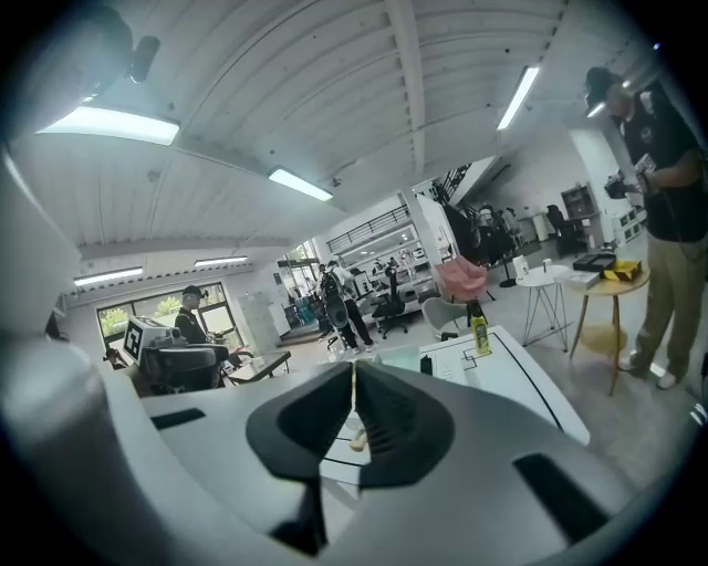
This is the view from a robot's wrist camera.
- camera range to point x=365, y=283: 3.13 m
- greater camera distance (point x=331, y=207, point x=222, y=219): point x=331, y=207
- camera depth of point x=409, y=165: 2.87 m
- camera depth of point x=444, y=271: 2.69 m
